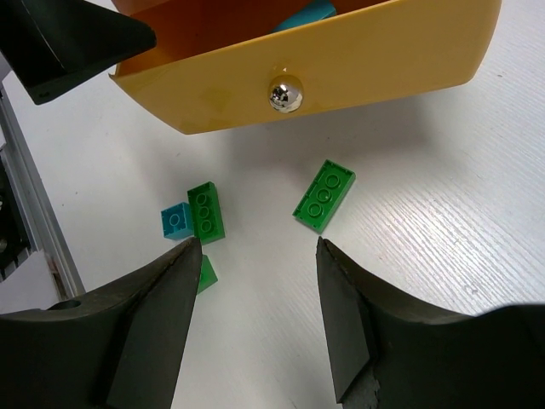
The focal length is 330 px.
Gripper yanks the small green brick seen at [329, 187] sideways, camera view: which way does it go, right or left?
Left.
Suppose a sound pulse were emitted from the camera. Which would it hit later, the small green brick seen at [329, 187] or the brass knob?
The small green brick.
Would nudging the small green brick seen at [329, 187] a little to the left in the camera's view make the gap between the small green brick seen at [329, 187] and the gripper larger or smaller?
Smaller.
